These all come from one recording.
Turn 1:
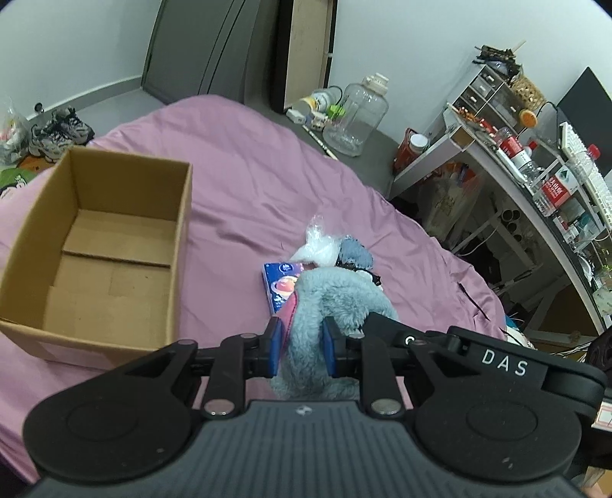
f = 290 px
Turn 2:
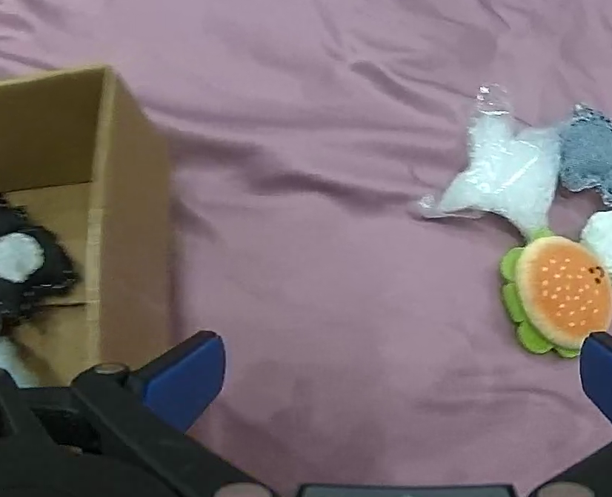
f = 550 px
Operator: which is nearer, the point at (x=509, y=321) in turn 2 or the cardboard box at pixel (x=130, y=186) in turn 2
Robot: cardboard box at pixel (x=130, y=186) in turn 2
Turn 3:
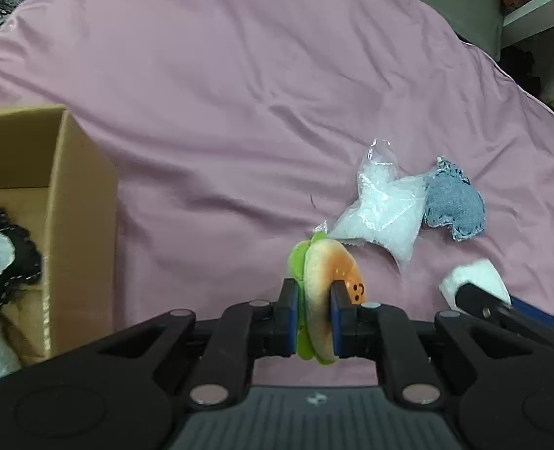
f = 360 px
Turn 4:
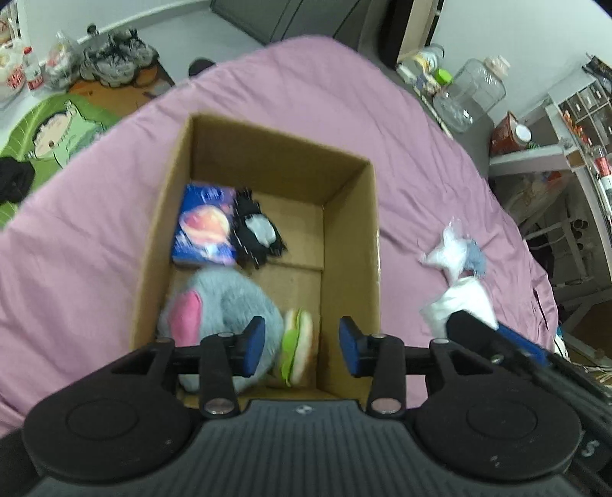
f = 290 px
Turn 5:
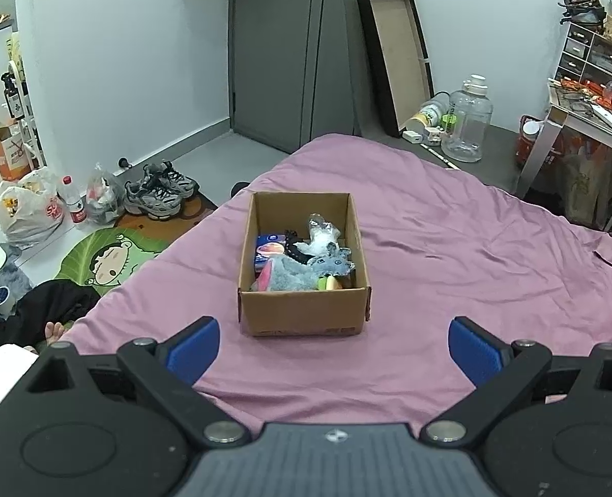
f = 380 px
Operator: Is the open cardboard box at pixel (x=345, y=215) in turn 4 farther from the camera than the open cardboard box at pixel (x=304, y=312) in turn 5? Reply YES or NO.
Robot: NO
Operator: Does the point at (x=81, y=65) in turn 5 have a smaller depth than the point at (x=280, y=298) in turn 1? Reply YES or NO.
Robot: NO
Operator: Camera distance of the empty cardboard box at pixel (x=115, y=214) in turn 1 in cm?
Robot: 28.8
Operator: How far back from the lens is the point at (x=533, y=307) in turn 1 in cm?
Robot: 96.6
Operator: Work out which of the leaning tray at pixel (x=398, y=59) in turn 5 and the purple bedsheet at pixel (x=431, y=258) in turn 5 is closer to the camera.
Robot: purple bedsheet
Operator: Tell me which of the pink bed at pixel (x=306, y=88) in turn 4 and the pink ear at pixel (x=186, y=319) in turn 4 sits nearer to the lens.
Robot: pink ear
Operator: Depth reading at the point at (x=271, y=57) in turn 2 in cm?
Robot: 31.7
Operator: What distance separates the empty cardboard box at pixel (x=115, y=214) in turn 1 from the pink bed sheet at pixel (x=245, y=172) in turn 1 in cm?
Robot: 20.9
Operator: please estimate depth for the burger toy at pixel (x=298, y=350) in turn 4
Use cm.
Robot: 19.8
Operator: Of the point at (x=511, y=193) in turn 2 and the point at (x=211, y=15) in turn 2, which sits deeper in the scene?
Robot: point at (x=211, y=15) in turn 2
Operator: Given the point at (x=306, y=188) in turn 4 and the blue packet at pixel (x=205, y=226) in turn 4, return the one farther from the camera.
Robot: point at (x=306, y=188) in turn 4
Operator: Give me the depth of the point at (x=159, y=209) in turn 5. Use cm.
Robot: 131.4
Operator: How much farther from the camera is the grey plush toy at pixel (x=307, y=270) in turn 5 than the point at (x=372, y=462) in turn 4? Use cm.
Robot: 46.3
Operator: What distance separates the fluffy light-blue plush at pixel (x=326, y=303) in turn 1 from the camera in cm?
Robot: 15.1
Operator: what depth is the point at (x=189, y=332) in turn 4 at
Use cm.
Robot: 15.6
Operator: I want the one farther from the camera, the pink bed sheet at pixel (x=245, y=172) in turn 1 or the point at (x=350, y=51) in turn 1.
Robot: point at (x=350, y=51) in turn 1
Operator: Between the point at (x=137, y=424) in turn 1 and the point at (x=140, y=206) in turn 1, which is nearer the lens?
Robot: point at (x=137, y=424) in turn 1
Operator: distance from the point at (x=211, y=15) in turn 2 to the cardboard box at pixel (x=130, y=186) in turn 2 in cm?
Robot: 16.3
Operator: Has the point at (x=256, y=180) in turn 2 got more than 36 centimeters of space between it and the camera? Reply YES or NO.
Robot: NO
